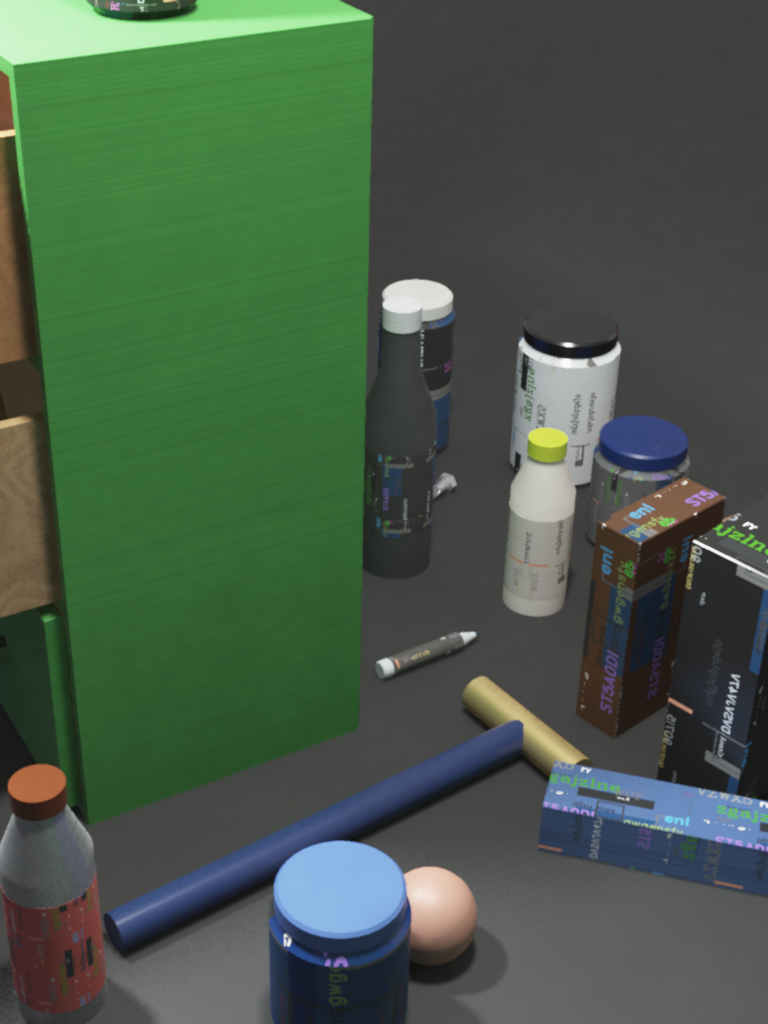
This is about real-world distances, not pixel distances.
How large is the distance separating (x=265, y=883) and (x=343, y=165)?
1.465ft

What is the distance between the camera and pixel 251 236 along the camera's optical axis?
0.888m

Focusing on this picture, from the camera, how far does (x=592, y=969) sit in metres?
0.943

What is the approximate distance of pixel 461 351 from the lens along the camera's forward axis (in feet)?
5.423

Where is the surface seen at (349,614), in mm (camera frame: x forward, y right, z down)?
(1068, -23, 70)

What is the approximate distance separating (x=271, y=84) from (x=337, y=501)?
280 millimetres

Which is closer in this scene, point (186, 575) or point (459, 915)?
point (459, 915)

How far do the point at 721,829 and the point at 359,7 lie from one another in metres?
2.172

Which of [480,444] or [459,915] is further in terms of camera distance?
[480,444]

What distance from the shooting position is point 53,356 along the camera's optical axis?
85.9cm

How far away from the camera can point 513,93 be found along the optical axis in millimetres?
2424

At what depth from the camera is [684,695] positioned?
3.383ft

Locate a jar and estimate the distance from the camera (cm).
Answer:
[339, 937], 82.9 cm

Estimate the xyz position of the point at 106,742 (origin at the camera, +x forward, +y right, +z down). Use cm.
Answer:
(101.0, -17.8, 14.8)

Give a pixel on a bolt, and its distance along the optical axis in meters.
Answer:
(444, 484), 1.398 meters

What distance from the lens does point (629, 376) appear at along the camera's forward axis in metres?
1.613

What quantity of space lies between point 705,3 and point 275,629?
2.247 meters

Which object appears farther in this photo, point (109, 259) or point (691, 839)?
point (691, 839)

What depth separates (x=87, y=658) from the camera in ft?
3.183
